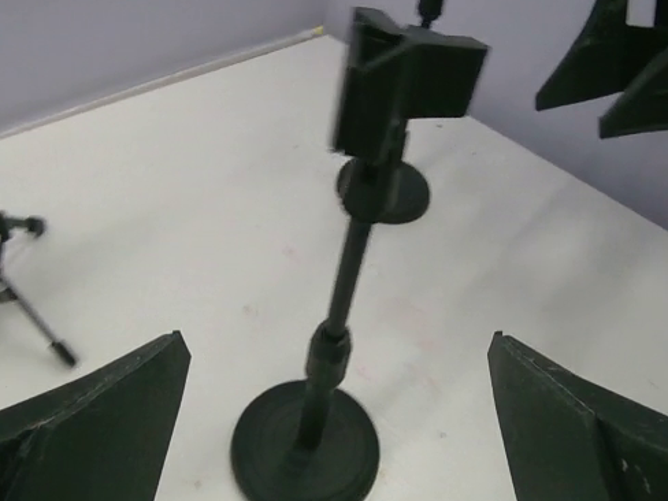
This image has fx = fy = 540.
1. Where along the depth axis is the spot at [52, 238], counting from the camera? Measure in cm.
Roughly 50.6 cm
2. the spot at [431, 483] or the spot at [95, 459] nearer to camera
The spot at [95, 459]
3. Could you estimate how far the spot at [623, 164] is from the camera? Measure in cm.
Roughly 70.5 cm
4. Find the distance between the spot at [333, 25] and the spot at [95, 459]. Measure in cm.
Roughly 92.0 cm
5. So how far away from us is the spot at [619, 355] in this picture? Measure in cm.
Roughly 50.3 cm
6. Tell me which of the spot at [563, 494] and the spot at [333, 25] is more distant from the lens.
The spot at [333, 25]
